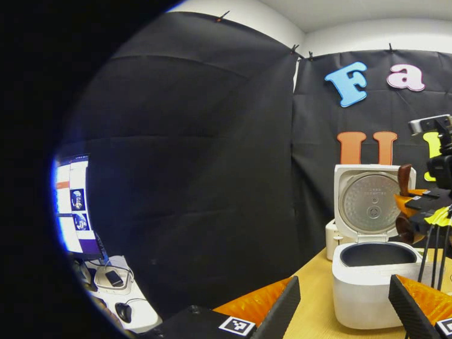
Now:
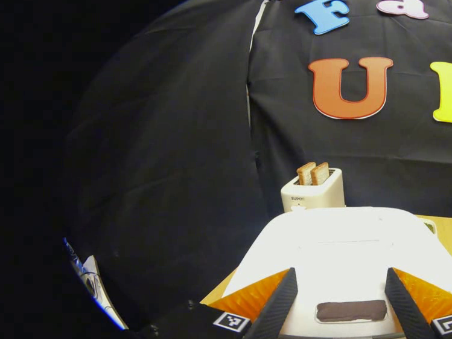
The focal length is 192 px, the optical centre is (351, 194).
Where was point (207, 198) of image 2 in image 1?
[255, 232]
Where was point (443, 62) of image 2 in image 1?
[432, 132]
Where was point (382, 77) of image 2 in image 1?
[389, 149]
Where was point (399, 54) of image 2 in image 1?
[401, 128]
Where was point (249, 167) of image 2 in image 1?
[288, 213]
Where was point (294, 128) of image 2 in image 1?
[326, 186]
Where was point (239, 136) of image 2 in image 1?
[283, 188]
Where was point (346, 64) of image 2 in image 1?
[364, 137]
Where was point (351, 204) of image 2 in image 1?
[366, 244]
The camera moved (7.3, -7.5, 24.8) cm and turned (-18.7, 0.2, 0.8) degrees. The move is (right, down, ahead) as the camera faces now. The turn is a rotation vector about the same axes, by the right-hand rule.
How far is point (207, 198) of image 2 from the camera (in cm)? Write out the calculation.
Same point in image 1: (255, 232)
Lens distortion: too large to triangulate
Depth by eye ~ 53.2 cm
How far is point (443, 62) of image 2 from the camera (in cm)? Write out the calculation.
Same point in image 1: (432, 132)
Lens distortion: too large to triangulate
Depth by eye ~ 45.6 cm
